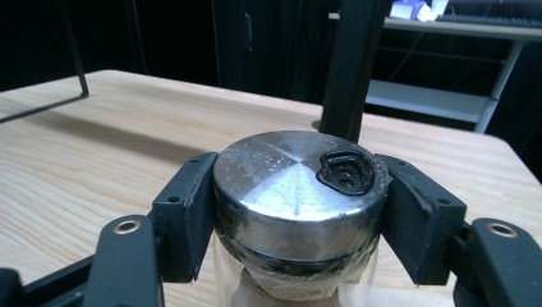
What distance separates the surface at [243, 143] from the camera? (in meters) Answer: 0.09 meters.
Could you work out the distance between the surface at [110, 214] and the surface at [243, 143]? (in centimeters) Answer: 20 centimeters.
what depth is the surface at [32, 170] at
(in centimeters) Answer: 28 centimeters.
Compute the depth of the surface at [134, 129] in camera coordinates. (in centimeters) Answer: 38 centimeters.
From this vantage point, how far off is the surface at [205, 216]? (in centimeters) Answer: 8 centimeters.
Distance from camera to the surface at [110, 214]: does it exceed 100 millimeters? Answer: Yes.
